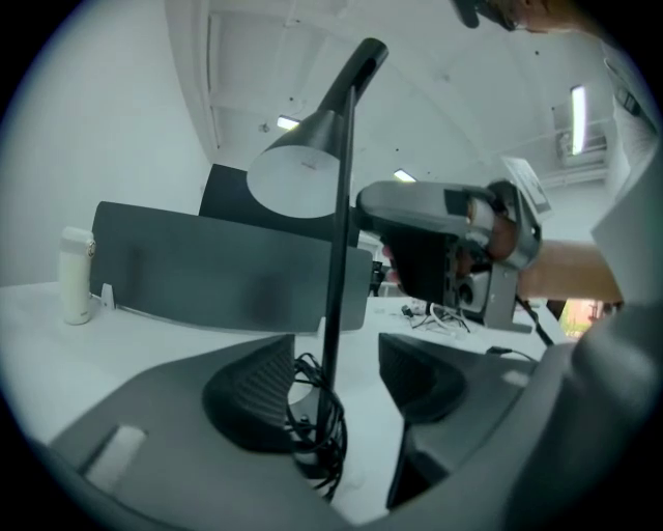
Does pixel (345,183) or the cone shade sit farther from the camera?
cone shade
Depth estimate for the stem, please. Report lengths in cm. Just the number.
11.0
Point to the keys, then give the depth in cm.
not visible
